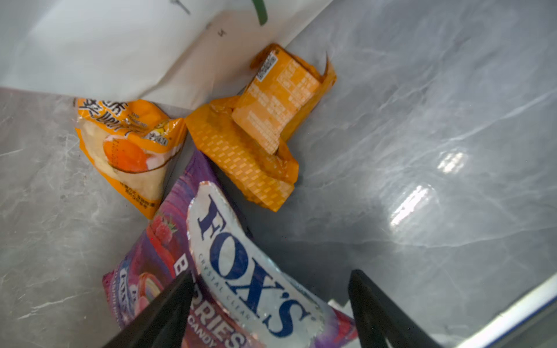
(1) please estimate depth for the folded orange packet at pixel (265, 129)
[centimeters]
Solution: About 10.1 centimeters.
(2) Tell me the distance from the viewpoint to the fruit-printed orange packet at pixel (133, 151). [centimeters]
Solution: 12.2 centimeters or so.
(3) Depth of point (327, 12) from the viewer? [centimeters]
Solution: Roughly 10.4 centimeters.
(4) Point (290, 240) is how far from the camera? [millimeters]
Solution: 121 millimeters or so.
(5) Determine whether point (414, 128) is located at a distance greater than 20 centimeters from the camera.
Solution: No
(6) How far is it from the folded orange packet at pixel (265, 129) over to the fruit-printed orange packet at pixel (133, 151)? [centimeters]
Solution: Close to 8.6 centimeters.
